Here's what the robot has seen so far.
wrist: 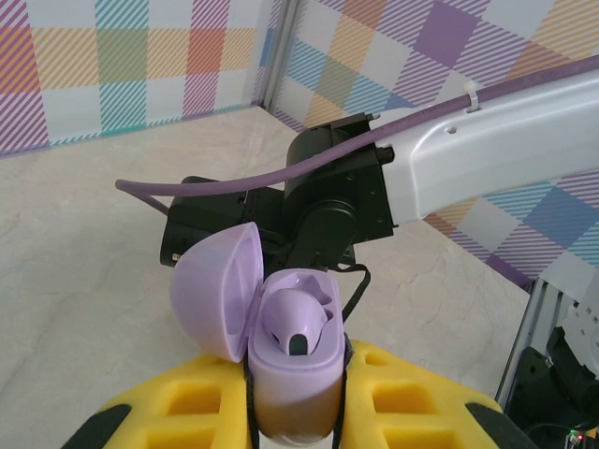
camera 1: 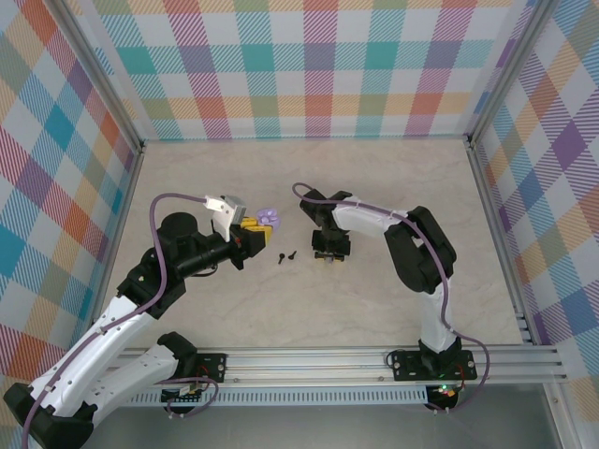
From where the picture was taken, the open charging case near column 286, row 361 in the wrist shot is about 6.9 cm away.
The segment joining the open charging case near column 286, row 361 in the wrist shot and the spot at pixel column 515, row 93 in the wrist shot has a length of 21.1 cm.
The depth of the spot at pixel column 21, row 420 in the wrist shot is 31.1 cm.
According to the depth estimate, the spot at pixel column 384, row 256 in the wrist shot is 61.7 cm from the camera.
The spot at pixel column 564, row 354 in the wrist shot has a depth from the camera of 40.1 cm.
